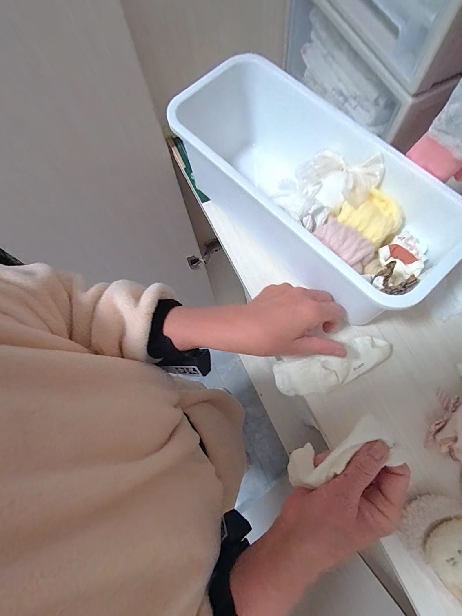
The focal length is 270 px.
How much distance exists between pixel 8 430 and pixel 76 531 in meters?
0.08

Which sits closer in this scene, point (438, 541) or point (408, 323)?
point (438, 541)

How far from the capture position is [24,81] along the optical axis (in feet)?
1.45

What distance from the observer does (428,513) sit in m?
0.24

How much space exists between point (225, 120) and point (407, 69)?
8.77 inches

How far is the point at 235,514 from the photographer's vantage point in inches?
11.32

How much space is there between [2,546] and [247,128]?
1.688ft

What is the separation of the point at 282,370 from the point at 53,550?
0.869ft

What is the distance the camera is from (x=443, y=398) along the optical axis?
0.30 metres

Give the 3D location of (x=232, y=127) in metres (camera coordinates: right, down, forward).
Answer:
(0.006, -0.252, 0.435)

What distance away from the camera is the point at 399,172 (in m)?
0.31

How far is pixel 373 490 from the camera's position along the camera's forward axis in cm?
20.7

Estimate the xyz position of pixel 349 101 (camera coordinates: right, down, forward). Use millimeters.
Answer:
(161, -267, 398)

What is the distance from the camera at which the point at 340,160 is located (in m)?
0.34

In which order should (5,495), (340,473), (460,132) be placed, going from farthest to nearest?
1. (460,132)
2. (340,473)
3. (5,495)

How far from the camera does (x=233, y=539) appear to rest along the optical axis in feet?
0.87

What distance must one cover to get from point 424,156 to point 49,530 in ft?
1.44

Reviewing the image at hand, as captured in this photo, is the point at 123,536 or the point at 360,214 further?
the point at 360,214

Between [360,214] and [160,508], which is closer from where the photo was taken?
[160,508]

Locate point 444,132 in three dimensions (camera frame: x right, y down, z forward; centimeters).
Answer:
(19.3, -15.2, 25.8)

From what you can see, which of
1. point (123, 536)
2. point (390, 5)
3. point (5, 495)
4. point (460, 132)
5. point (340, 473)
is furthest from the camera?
point (390, 5)

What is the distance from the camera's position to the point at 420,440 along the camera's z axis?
11.41 inches

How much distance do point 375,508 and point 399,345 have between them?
20.6 centimetres
